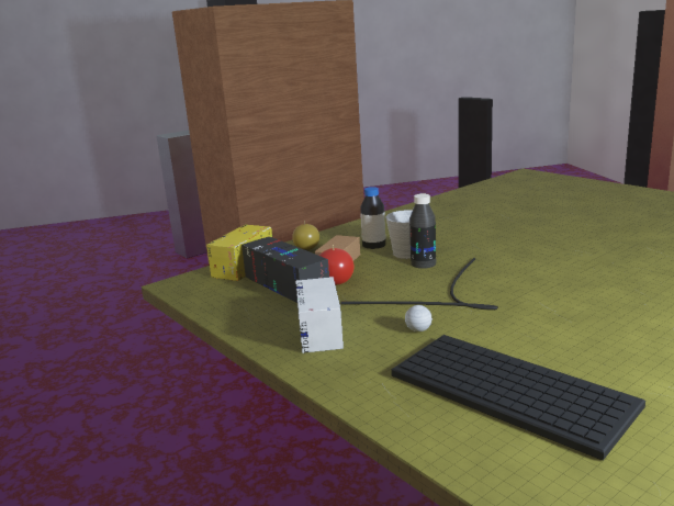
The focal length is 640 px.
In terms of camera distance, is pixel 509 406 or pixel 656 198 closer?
pixel 509 406

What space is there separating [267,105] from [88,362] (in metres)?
1.23

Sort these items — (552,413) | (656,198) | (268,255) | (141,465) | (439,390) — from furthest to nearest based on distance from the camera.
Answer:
(141,465)
(656,198)
(268,255)
(439,390)
(552,413)

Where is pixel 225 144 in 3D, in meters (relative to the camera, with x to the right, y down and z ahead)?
(-0.413, -0.403, 2.383)

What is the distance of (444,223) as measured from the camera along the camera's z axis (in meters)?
1.55

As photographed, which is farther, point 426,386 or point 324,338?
point 324,338

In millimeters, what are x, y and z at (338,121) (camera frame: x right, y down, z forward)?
(7, -543, 2647)

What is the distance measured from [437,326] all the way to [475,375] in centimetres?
18.8

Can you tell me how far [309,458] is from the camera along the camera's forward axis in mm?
1896

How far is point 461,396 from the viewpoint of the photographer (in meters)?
0.83

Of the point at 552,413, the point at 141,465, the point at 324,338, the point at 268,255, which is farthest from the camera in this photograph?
the point at 141,465

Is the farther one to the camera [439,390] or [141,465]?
[141,465]

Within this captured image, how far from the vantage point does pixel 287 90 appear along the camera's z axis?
2.46 meters

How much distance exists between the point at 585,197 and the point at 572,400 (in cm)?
100.9

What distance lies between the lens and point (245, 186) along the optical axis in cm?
243.7

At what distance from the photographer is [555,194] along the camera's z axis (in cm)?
172.0

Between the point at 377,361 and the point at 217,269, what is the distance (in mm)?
480

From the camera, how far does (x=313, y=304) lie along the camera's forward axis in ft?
3.26

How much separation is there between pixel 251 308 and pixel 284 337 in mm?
138

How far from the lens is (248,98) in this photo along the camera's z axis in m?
2.36

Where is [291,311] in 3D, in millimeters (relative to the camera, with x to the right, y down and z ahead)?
(-81, 103, 1141)

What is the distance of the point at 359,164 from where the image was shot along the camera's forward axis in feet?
9.09

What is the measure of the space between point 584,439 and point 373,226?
29.47 inches
